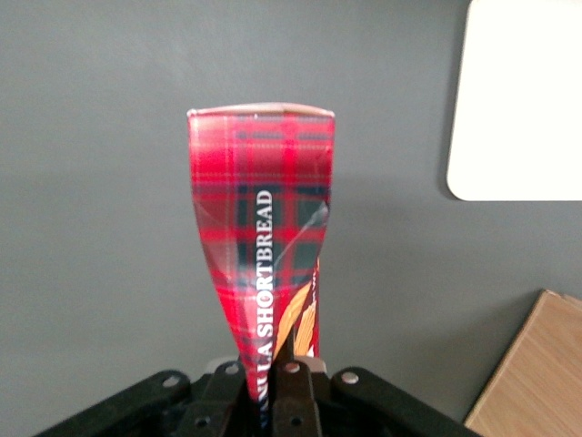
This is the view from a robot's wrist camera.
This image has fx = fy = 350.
So how far away from us is the point at [486, 297] in this picture?
[A] 146.8in
[B] 21.2in
[C] 77.0in
[D] 40.4in
=> B
Distance of the point at [212, 347] from the lens?
[A] 9.6in
[B] 20.8in
[C] 4.5in
=> B
So how far is the point at [564, 46] from the point at [486, 297]?
[A] 8.1in
[B] 13.8in
=> B
Compute the depth of the point at [149, 356] in camera coordinates.
[A] 20.7in
[B] 68.5in
[C] 37.6in
=> A
